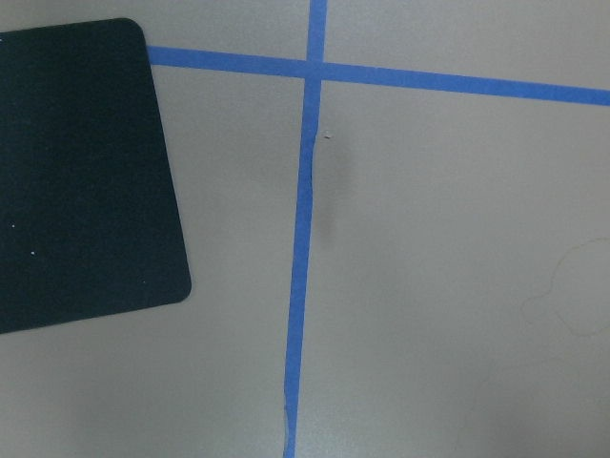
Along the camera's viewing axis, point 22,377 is 26.1 cm out.
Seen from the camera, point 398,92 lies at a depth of 26.6 cm.
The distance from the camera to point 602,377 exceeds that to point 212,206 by 5.4 cm.
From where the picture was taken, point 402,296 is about 28.6 cm away.
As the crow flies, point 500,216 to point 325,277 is 12.1 cm.
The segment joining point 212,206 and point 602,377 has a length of 30.1 cm.
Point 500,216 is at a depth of 28.6 cm.
